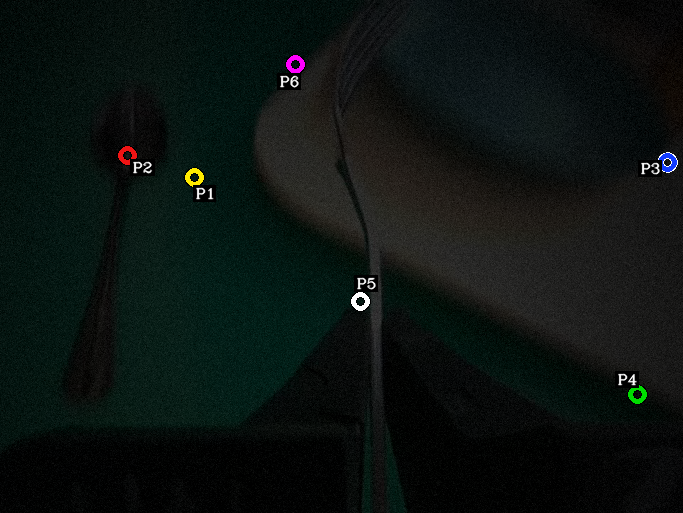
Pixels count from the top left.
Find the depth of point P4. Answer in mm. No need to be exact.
Around 240 mm
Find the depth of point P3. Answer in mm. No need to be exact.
Around 383 mm
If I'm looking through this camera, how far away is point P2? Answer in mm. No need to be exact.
Around 241 mm
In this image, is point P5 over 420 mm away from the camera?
No
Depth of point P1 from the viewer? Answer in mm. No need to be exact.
Around 256 mm
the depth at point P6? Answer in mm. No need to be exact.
Around 342 mm
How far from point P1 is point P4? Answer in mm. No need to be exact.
Around 262 mm
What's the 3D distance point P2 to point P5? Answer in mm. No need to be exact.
Around 144 mm
